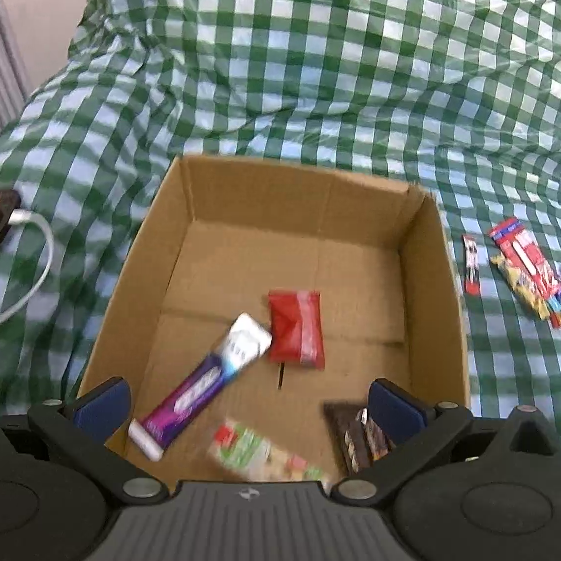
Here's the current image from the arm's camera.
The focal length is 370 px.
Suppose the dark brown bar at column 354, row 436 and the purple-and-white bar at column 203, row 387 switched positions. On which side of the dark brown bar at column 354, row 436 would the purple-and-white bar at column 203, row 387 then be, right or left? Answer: right
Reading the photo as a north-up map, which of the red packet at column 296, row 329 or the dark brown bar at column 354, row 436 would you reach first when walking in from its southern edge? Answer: the dark brown bar
